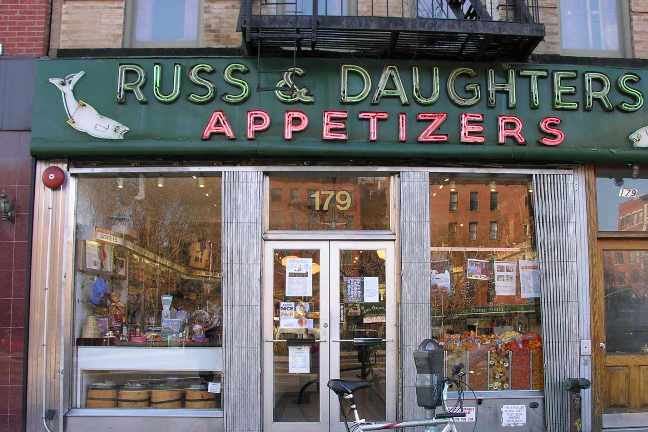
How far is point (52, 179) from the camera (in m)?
6.148
